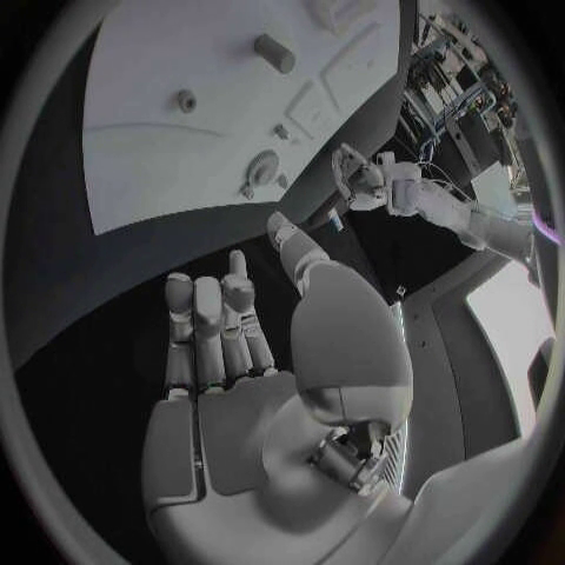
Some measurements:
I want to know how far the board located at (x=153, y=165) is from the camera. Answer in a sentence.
The camera sees the board located at (x=153, y=165) at a depth of 11.0cm.
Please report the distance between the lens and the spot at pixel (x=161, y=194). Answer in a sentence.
Looking through the camera, the spot at pixel (x=161, y=194) is about 14.5cm away.
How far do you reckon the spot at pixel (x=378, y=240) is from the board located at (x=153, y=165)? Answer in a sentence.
The board located at (x=153, y=165) lies at a distance from the spot at pixel (x=378, y=240) of about 345.2cm.
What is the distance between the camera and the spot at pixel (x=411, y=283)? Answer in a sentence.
The spot at pixel (x=411, y=283) appears at a camera distance of 237.8cm.
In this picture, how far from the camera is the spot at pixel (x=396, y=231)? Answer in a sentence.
In camera coordinates, the spot at pixel (x=396, y=231) has a depth of 246.1cm.
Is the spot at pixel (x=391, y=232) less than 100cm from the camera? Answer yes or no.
No.
